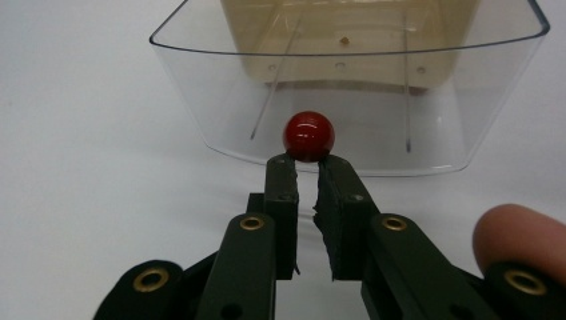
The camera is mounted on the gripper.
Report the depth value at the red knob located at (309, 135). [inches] 3.8
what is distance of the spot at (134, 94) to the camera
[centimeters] 24.1
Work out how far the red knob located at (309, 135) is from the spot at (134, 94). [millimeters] 202
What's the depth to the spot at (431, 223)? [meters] 0.139
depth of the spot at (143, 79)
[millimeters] 250
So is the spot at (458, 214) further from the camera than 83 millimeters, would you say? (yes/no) yes
